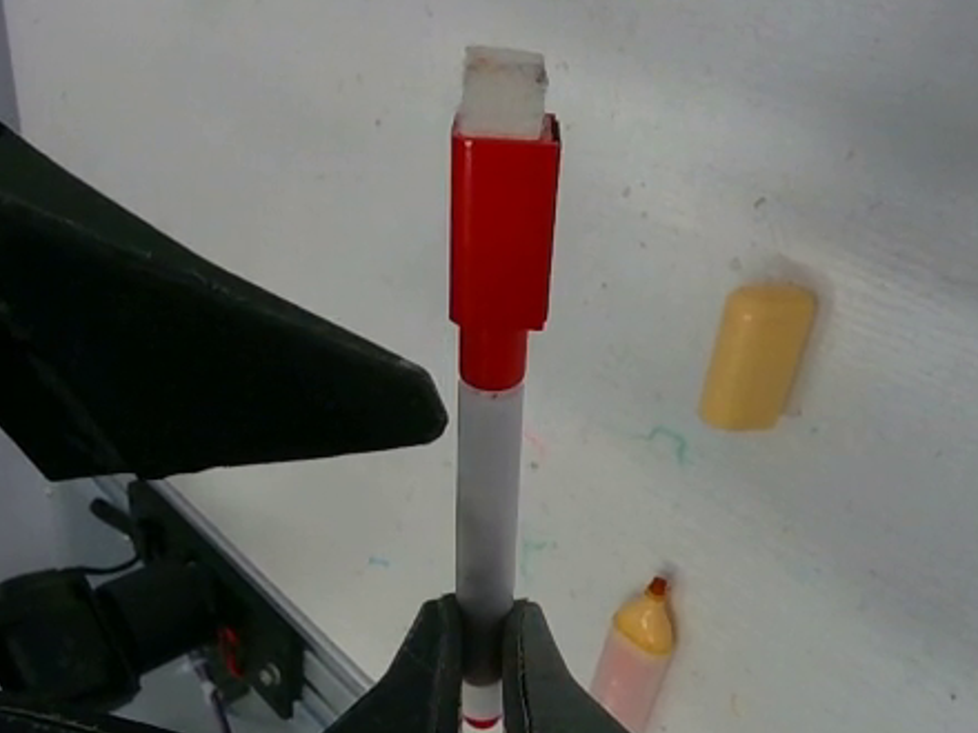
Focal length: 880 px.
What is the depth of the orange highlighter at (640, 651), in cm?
30.7
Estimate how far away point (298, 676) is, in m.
0.527
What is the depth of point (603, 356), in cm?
29.1
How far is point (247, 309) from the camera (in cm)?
12.6
